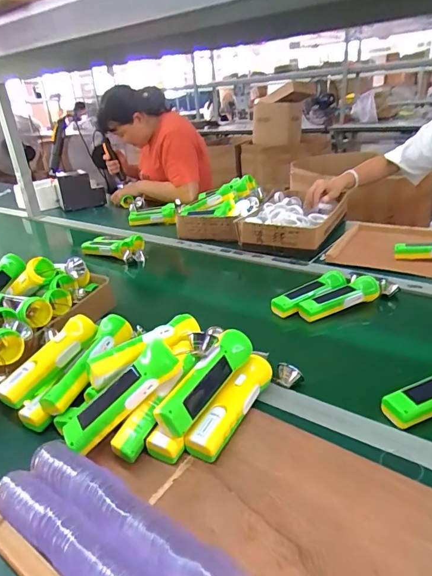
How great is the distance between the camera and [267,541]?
0.39 meters

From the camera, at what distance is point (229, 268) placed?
1170 mm

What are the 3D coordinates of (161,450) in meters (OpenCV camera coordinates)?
(-0.064, 0.191, 0.467)

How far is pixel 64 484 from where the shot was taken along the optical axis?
43.1 cm

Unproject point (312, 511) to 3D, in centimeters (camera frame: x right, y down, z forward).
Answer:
(9.9, 22.9, 40.9)

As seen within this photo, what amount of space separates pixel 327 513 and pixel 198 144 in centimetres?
127.7

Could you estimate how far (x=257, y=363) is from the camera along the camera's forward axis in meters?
0.56

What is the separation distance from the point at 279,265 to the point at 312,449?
608mm

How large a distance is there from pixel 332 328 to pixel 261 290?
1.254 ft

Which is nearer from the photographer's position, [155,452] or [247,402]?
[155,452]

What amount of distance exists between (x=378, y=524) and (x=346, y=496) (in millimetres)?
38

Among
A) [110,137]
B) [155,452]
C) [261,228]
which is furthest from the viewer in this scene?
[110,137]

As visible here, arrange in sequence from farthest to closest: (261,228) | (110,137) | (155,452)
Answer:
1. (110,137)
2. (261,228)
3. (155,452)

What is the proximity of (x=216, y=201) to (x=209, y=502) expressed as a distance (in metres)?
0.91

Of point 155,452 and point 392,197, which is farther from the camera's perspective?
point 392,197

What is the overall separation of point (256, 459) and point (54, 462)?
0.23 metres

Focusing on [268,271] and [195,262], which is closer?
[268,271]

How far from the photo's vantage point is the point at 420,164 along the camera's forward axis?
1318mm

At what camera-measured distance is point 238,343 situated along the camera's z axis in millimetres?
548

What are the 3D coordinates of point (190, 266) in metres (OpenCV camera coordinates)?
(-0.080, -0.068, 1.266)

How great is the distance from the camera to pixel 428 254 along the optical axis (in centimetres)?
91.6

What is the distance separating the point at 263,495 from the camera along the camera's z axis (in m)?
0.43

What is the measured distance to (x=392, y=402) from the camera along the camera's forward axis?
20.17 inches
